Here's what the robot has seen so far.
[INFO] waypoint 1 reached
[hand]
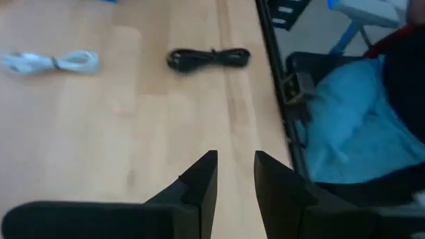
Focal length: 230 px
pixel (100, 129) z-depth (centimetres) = 30.5
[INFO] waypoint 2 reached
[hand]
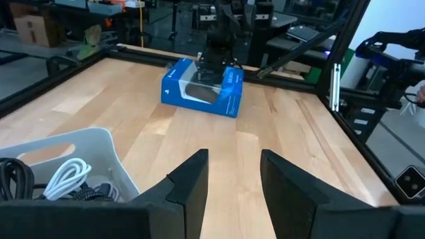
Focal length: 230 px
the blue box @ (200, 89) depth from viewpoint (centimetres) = 53.6
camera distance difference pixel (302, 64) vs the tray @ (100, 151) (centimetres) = 76.7
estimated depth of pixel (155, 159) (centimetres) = 39.2
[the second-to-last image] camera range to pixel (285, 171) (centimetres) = 7.9
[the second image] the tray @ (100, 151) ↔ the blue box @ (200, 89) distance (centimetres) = 28.3
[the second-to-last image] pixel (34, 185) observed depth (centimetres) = 25.8
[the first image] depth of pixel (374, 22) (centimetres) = 80.7
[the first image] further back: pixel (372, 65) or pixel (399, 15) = pixel (399, 15)
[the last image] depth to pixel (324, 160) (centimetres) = 46.4
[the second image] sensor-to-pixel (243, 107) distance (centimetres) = 61.3
